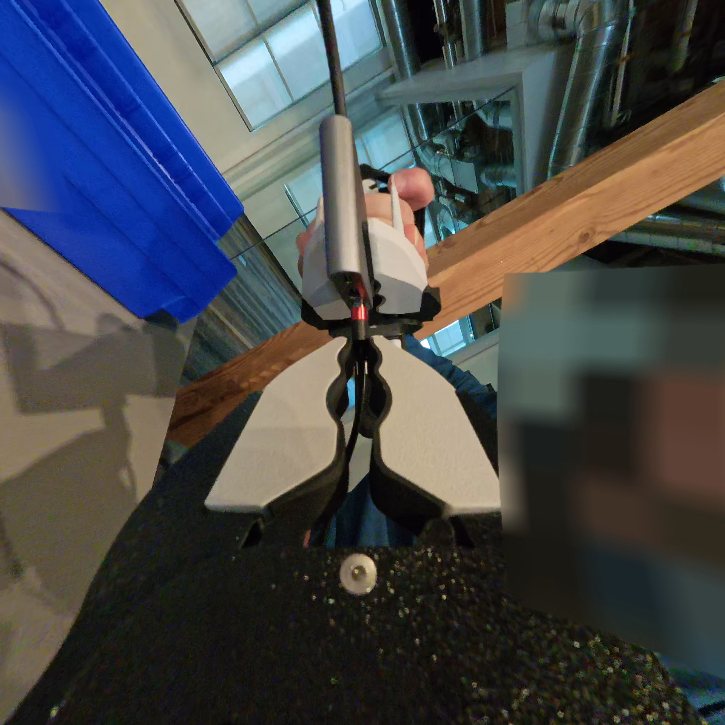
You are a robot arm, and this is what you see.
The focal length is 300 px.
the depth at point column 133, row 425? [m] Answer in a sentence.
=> Point column 133, row 425 lies at roughly 0.214 meters from the camera.
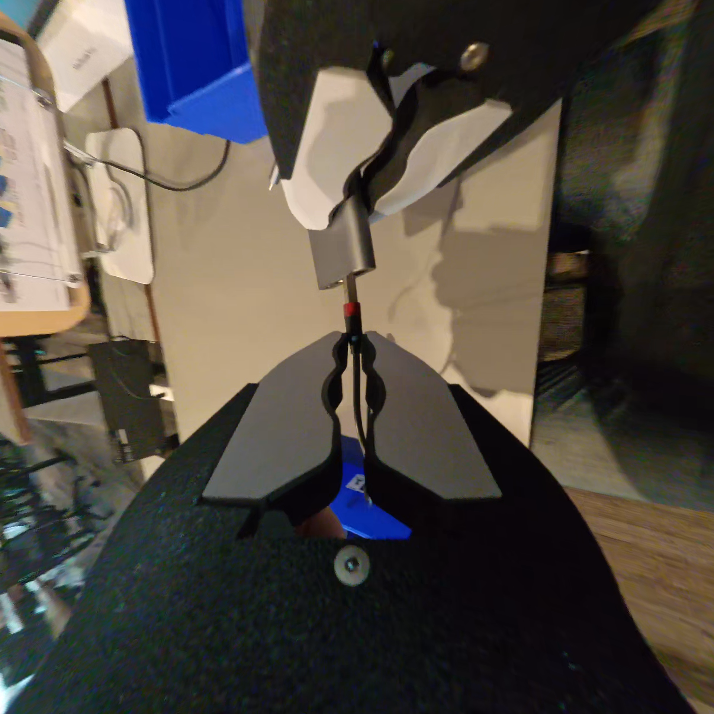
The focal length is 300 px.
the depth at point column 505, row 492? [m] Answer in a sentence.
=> Point column 505, row 492 lies at roughly 0.064 meters from the camera.
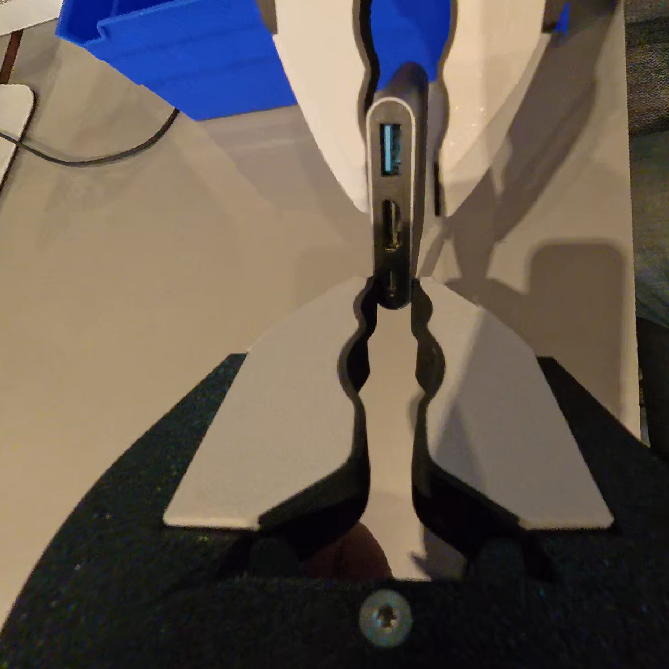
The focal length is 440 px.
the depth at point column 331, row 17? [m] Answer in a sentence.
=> Point column 331, row 17 lies at roughly 0.110 meters from the camera.
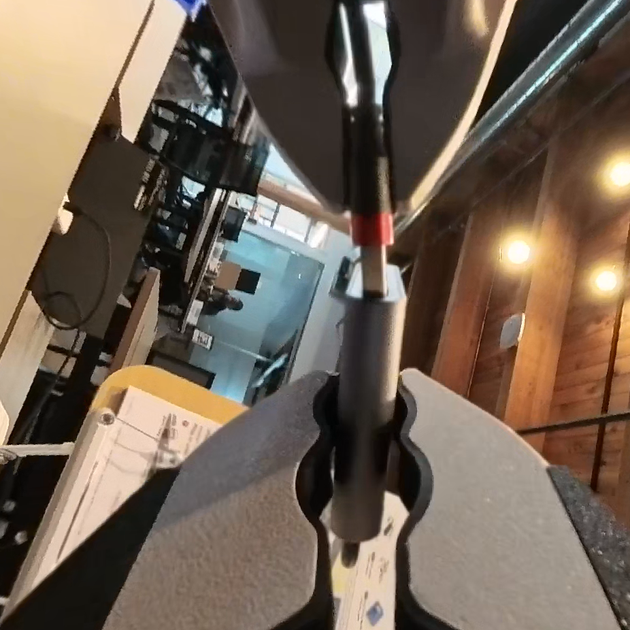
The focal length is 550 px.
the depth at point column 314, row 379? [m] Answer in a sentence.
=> Point column 314, row 379 lies at roughly 0.119 meters from the camera.
